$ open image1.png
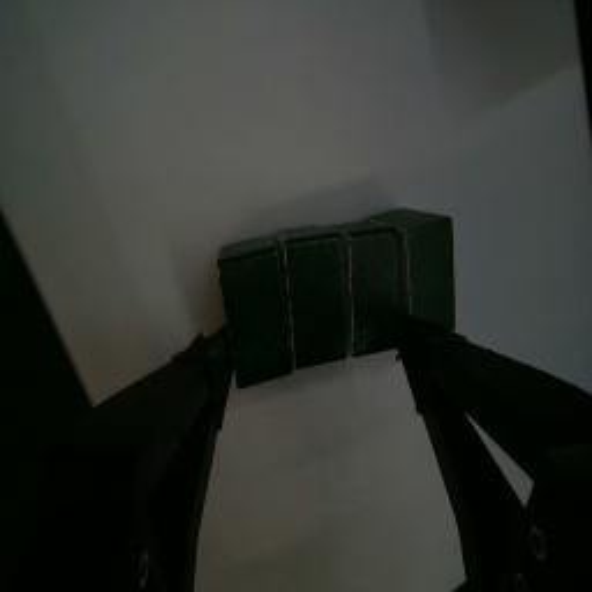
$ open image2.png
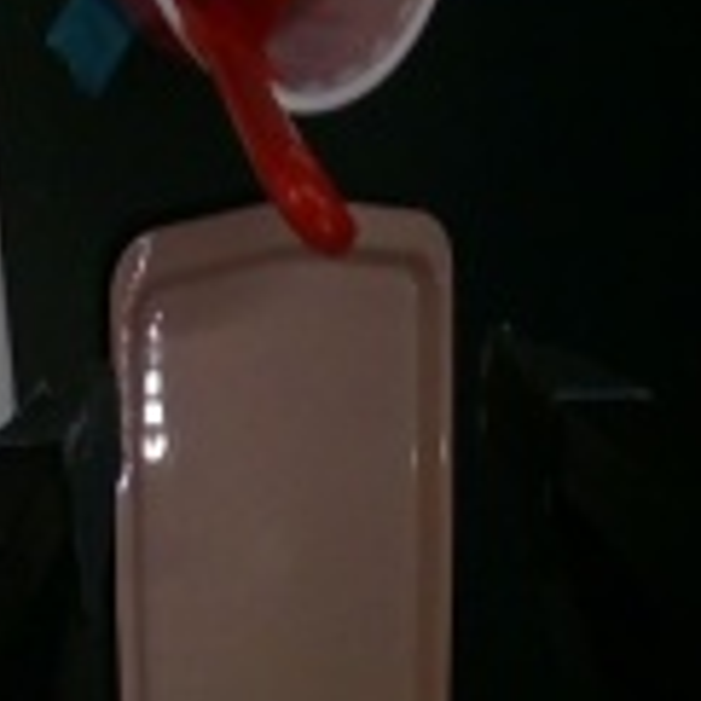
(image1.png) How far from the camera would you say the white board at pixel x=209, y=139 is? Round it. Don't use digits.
Seventeen centimetres.
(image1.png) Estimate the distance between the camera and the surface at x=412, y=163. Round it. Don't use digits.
Nineteen centimetres.
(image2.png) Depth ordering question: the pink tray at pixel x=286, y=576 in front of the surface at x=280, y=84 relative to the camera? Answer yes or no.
No.
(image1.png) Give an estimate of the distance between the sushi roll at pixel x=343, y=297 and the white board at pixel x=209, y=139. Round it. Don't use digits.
Eight centimetres.
